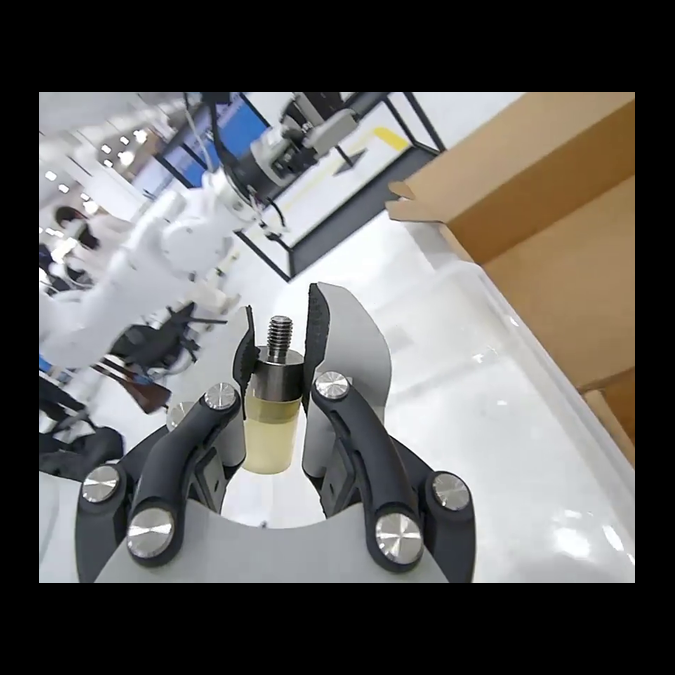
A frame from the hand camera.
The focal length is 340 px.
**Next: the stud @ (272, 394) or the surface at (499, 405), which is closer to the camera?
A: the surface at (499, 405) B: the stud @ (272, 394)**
B: the stud @ (272, 394)

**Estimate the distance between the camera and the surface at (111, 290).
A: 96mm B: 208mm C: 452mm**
C: 452mm

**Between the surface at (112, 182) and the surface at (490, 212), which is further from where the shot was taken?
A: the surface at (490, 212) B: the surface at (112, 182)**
B: the surface at (112, 182)

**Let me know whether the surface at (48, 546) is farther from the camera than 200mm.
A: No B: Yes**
B: Yes

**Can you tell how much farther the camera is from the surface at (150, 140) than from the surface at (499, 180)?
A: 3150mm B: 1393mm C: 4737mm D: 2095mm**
C: 4737mm

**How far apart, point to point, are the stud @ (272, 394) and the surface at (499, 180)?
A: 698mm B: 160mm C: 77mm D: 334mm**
D: 334mm

